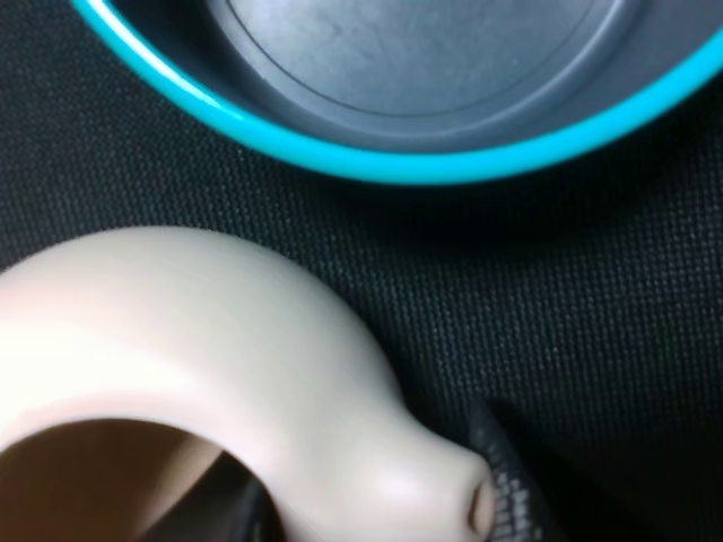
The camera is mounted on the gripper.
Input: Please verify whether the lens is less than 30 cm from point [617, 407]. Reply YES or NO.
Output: YES
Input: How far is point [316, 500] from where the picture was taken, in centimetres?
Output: 8.9 cm or so.
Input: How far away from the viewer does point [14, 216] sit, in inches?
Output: Roughly 6.4 in.
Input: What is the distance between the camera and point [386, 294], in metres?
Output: It's about 0.161 m away.
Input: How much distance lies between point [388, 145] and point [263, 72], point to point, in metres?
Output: The distance is about 0.033 m.
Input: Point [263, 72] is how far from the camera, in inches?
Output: About 6.2 in.
